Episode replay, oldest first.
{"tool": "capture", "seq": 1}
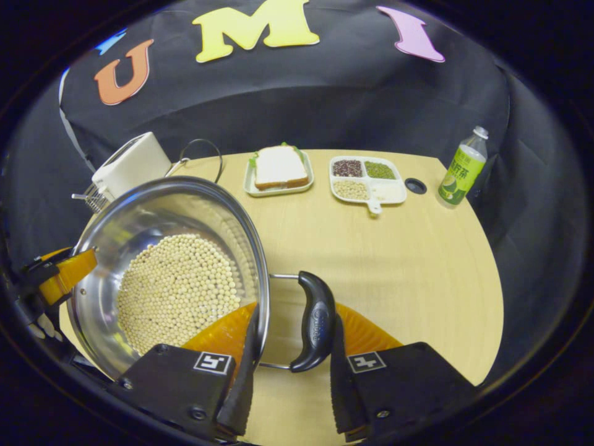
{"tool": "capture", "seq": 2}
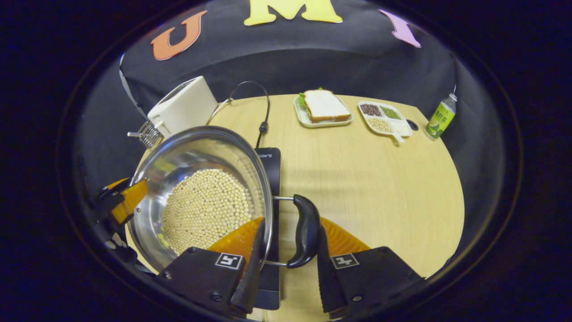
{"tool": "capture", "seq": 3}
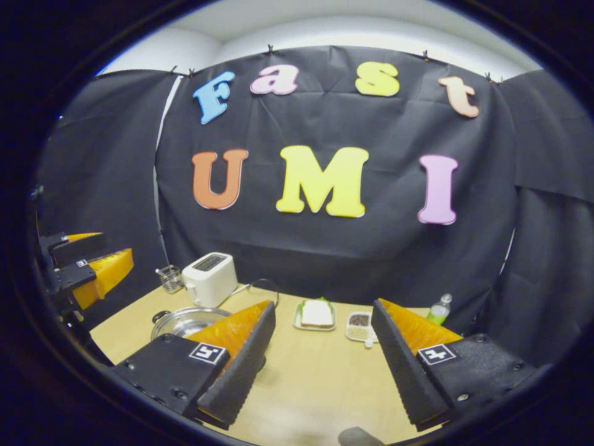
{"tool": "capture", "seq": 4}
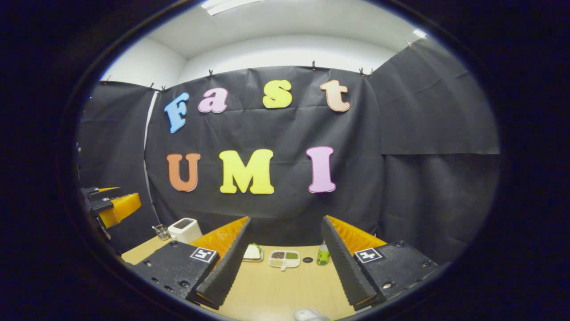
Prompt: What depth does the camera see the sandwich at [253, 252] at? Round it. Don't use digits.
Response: sixty-one centimetres

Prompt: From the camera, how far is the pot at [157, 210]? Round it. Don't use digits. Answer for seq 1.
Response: twenty centimetres

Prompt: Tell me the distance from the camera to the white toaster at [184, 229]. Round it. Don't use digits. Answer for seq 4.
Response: fifty-eight centimetres

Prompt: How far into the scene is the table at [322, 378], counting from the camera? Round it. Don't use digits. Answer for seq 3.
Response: thirty-six centimetres

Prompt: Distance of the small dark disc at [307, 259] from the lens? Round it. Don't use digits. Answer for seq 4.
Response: sixty centimetres

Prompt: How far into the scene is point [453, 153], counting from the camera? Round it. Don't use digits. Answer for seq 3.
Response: fifty-six centimetres

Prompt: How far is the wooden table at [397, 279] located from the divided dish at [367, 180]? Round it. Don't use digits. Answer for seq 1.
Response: twenty-three centimetres

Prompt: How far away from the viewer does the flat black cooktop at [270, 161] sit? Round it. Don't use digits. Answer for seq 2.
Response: twenty-three centimetres

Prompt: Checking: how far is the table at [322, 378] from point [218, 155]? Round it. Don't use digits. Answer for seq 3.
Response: ninety-seven centimetres

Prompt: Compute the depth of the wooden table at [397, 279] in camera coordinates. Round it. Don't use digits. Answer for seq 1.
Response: twenty-seven centimetres

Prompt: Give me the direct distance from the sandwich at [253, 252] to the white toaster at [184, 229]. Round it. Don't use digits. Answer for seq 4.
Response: forty-two centimetres

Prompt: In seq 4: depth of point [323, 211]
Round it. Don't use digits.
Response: eighty-three centimetres

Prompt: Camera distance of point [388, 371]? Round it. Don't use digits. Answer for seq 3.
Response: thirty-five centimetres

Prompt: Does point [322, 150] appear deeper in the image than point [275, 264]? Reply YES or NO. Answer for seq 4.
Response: YES

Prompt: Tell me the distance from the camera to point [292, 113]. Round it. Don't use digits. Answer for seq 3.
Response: seventy-one centimetres

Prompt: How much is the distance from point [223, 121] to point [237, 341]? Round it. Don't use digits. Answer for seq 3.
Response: ninety-two centimetres

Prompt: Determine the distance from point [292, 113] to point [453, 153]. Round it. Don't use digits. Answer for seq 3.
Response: sixty-eight centimetres

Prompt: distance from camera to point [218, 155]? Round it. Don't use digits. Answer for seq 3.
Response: seventy-seven centimetres

